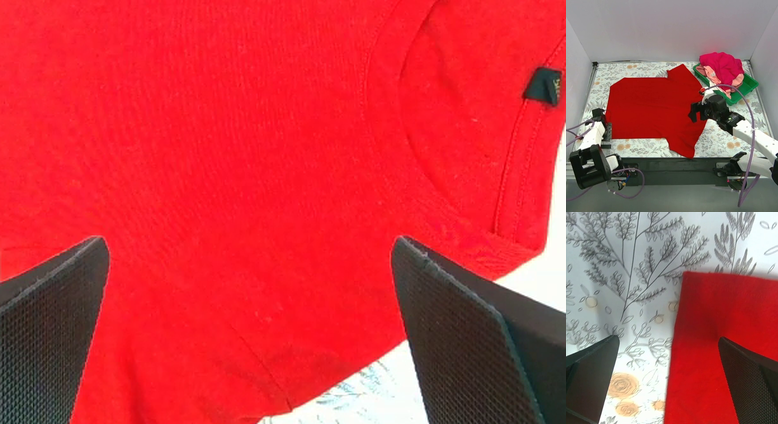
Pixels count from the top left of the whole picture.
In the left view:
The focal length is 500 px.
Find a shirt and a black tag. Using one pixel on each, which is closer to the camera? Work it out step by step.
Shirt: at (227, 67), depth ≈ 28.0 cm
Black tag: at (541, 85), depth ≈ 23.5 cm
Comparison: 23.5 < 28.0
Answer: black tag
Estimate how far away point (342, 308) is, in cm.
25.8
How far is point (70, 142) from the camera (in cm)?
30.1
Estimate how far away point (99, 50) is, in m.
0.299
